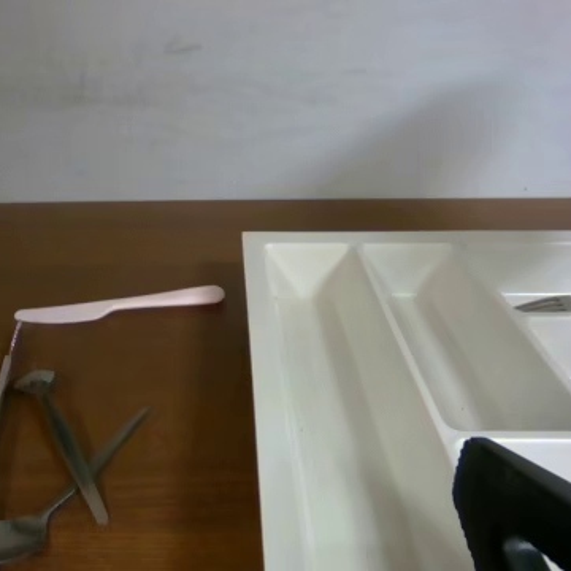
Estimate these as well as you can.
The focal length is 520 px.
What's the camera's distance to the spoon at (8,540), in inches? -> 10.2 in
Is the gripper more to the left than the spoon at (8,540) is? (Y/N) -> N
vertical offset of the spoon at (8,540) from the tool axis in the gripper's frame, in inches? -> 6.2 in down
